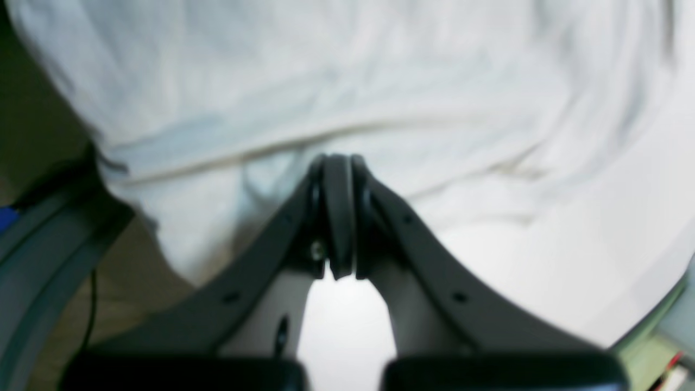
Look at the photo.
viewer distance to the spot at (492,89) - 19.2 centimetres
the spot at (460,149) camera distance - 19.9 centimetres
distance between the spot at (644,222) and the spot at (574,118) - 20.4 centimetres
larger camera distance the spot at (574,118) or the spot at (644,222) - the spot at (644,222)
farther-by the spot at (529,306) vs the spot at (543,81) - 9.5 centimetres
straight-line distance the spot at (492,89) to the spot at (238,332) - 20.3 centimetres
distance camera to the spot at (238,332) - 5.0 centimetres
